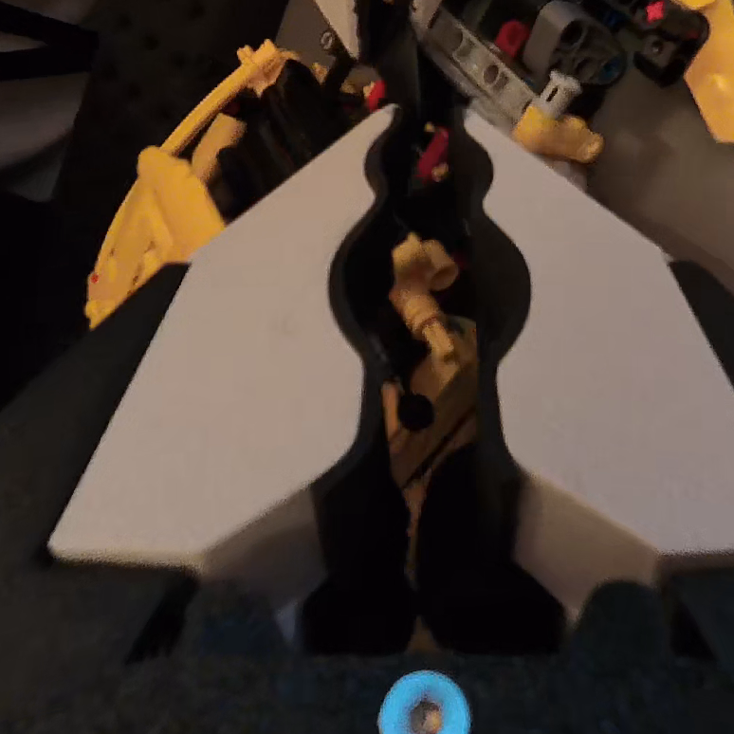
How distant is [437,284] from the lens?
0.16 m

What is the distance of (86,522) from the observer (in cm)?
7.3

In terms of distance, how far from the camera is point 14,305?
40.5cm

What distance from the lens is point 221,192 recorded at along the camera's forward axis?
0.20 metres

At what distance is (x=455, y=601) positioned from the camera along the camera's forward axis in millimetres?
171

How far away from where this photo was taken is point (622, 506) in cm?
7.0

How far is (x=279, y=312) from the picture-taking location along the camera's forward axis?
0.295ft

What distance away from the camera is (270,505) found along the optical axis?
2.85 inches

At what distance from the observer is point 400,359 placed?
0.16 meters
